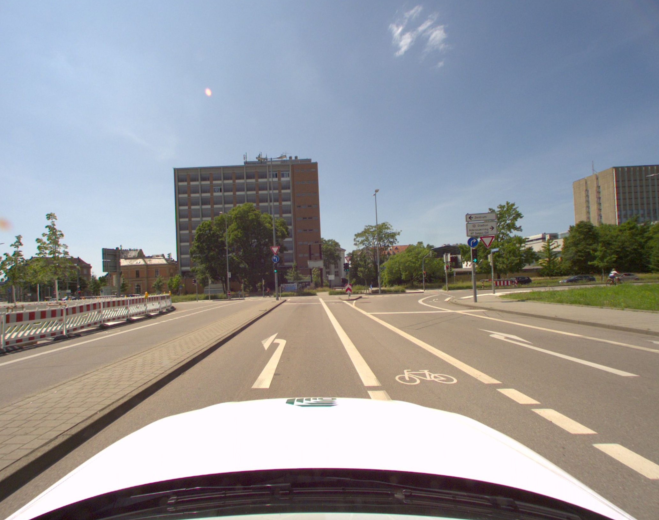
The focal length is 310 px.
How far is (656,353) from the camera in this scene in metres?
6.50

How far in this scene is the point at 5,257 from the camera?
61.3 feet

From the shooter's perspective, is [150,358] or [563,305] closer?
[150,358]

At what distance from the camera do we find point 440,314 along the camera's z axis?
14308mm

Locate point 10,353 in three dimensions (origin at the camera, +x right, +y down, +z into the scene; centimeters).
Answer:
(-875, 252, 770)

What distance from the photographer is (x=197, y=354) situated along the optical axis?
6.08 meters

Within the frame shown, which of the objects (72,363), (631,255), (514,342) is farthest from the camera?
(631,255)

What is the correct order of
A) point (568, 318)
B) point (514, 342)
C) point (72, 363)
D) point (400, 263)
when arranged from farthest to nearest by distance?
point (400, 263) > point (568, 318) > point (514, 342) > point (72, 363)

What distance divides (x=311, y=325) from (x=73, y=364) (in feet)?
23.0

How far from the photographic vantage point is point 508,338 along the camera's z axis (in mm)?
8207

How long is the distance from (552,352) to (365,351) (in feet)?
12.3

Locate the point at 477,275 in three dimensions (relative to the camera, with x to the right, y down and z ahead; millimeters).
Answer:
(31974, 3609, 70383)

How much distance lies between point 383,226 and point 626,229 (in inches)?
2017

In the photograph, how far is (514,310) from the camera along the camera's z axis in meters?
14.2

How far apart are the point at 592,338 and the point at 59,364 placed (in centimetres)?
1243

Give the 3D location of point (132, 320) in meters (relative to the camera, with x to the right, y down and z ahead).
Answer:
(-9.64, 2.89, 14.23)

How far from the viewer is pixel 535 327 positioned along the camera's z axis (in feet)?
32.9

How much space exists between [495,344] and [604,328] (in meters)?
4.65

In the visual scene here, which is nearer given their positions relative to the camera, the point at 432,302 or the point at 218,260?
the point at 432,302

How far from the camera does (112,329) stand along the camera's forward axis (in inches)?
473

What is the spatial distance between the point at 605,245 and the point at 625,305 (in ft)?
205

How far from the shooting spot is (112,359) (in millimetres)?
6236

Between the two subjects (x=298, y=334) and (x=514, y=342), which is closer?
(x=514, y=342)
